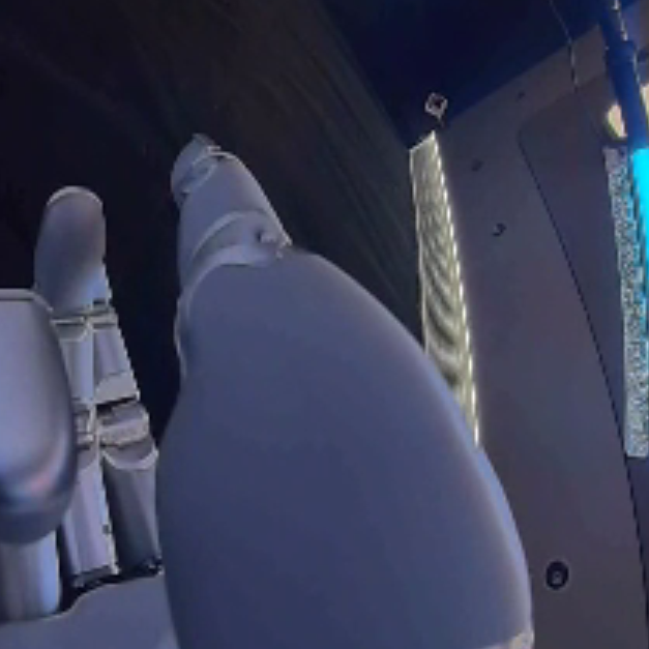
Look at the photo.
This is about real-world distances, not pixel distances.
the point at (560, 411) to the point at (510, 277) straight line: 0.66 m
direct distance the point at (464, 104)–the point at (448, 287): 1.43 m
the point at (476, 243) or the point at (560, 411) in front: the point at (560, 411)
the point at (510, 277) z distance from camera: 2.19 m
